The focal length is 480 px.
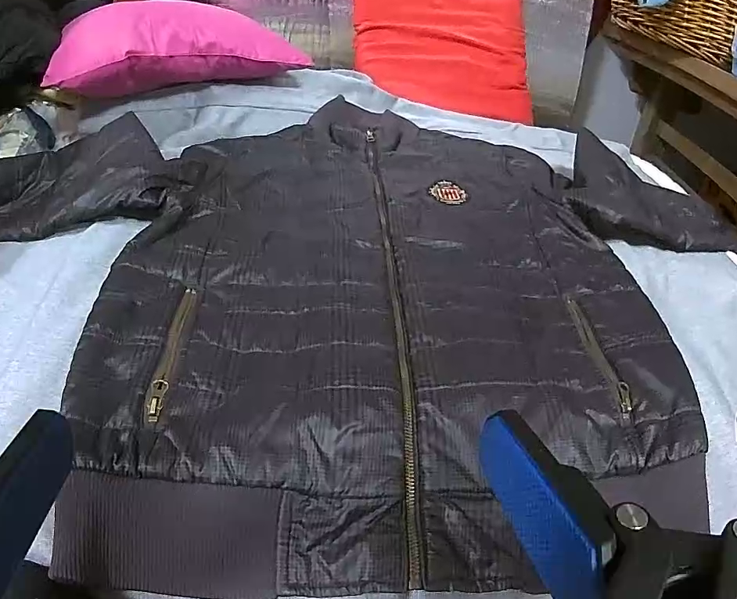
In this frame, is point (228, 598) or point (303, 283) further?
point (303, 283)

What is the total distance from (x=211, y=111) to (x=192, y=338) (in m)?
0.477

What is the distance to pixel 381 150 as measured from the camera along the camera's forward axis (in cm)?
63.9

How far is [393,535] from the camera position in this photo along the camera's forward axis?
0.263 m

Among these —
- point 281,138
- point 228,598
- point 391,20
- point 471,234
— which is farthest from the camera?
point 391,20

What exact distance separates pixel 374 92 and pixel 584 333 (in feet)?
1.969

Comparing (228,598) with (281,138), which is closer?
(228,598)

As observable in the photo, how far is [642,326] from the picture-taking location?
381mm

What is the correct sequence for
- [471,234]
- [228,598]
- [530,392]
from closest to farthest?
[228,598] → [530,392] → [471,234]

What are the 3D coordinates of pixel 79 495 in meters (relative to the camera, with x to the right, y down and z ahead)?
(-0.173, 0.126, 0.241)

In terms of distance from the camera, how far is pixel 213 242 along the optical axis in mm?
422

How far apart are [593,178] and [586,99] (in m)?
0.759

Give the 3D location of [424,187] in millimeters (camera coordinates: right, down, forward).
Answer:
(70, -133, 566)

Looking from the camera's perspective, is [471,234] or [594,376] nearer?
[594,376]

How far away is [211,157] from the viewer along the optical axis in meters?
0.541

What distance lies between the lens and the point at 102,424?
0.903ft

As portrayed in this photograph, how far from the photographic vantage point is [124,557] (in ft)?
0.743

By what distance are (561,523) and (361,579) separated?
0.207 m

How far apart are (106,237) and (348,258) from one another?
0.816 ft

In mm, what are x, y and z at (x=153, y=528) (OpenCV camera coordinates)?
(-121, 139, 242)

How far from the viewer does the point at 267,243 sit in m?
0.437

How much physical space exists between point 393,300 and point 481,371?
102 millimetres

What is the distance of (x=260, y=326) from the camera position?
14.51 inches
